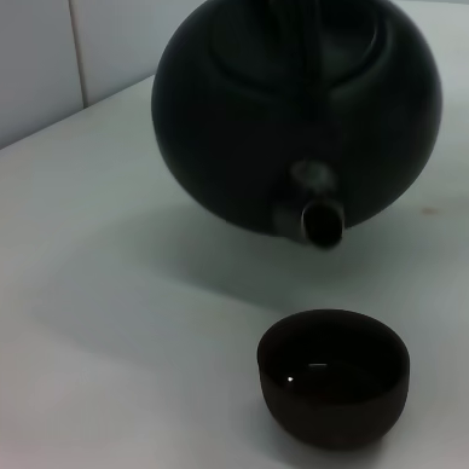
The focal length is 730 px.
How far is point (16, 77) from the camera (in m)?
0.508
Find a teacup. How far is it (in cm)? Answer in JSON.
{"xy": [334, 372], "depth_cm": 27.1}
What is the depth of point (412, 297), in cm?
32.3
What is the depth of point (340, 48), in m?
0.280
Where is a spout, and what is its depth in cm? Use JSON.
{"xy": [323, 221], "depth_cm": 26.1}
